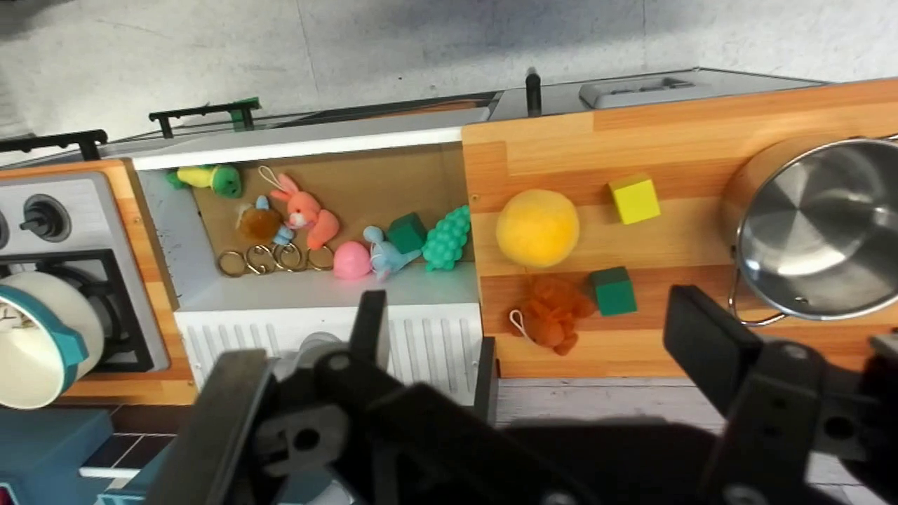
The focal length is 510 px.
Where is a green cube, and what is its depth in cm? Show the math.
Pixel: (613, 290)
Opposite edges: (607, 269), (616, 315)
Size in the image = √((616 - 607)² + (315 - 269)²) = 47 px
True size ≈ 3.9 cm
Depth = focal length · true size / size in the image = 510 · 3.9 / 47 = 42.3 cm
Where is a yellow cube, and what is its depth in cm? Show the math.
Pixel: (635, 199)
Opposite edges: (629, 176), (640, 221)
Size in the image = √((640 - 629)² + (221 - 176)²) = 46 px
True size ≈ 3.6 cm
Depth = focal length · true size / size in the image = 510 · 3.6 / 46 = 39.9 cm
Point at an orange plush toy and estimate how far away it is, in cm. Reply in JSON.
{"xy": [554, 313], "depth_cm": 43.4}
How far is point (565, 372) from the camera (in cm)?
49.6
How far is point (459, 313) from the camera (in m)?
0.497
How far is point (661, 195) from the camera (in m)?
0.419
